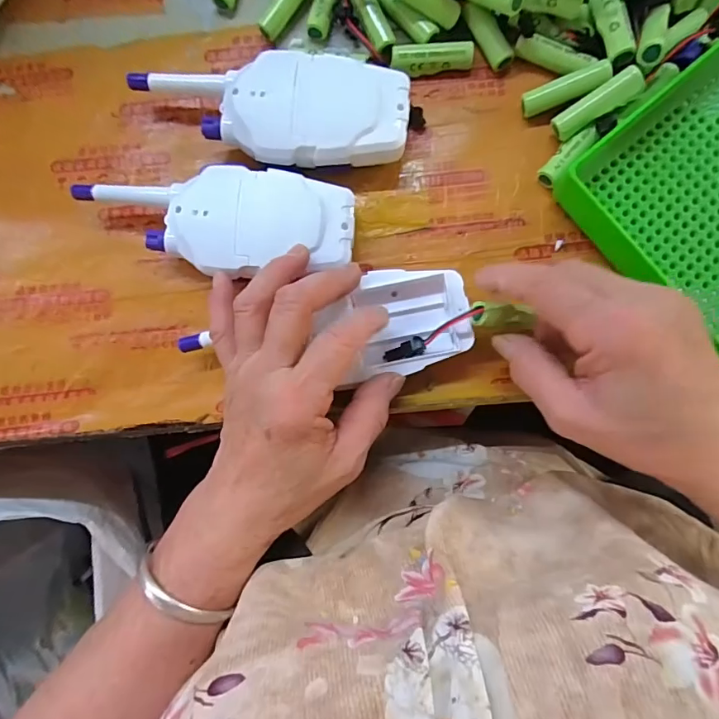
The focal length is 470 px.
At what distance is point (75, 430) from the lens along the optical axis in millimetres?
301

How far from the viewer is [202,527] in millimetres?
240

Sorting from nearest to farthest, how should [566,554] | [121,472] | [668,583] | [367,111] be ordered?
[668,583]
[566,554]
[367,111]
[121,472]

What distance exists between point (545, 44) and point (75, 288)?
33.4 centimetres

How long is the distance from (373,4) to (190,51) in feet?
0.401

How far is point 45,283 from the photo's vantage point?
0.309m

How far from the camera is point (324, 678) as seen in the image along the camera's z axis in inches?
6.73

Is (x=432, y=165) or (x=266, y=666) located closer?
(x=266, y=666)

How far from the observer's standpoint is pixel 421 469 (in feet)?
0.994

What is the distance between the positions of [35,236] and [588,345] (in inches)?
13.41

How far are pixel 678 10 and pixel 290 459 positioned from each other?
0.348 meters

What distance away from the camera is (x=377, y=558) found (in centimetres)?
24.6

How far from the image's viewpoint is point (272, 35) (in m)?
0.299

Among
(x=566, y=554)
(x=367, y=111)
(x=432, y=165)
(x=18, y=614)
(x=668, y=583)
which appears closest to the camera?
(x=668, y=583)

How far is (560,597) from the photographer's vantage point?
18.6 centimetres

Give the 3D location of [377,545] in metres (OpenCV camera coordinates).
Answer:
(0.010, 0.101, 0.253)

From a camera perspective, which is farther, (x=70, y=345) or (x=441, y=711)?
(x=70, y=345)

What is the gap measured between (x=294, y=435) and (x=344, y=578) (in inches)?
3.17

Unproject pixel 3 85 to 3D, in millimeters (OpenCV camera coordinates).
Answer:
(-239, -184, 315)

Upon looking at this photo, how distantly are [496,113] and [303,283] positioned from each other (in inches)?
6.92

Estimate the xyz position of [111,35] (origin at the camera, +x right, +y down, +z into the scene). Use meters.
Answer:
(-0.168, -0.220, 0.317)

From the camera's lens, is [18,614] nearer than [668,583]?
No

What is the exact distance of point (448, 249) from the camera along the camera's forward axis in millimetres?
296
